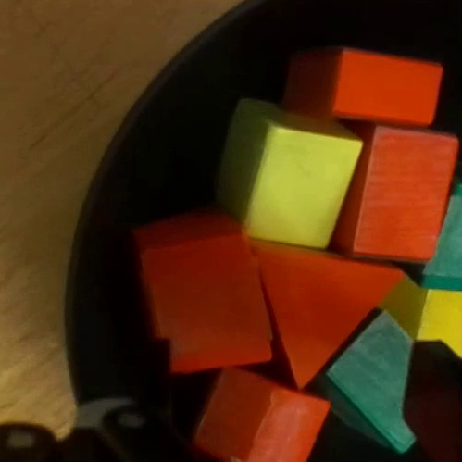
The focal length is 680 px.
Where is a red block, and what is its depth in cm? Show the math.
Location: (396, 200)
Opposite edges: (383, 257), (407, 130)
Apparent size = √((407 - 383)² + (257 - 130)²) = 129 px
True size ≈ 3.4 cm
Depth = focal length · true size / apparent size = 680 · 3.4 / 129 = 17.9 cm
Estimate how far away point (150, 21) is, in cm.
21.3
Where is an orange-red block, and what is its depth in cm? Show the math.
Location: (256, 433)
Opposite edges: (206, 405), (311, 448)
Apparent size = √((311 - 206)² + (448 - 405)²) = 113 px
True size ≈ 3.2 cm
Depth = focal length · true size / apparent size = 680 · 3.2 / 113 = 19.3 cm
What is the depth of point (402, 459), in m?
0.21
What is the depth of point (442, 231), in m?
0.20
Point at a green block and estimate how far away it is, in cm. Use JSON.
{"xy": [290, 154], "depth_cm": 17.2}
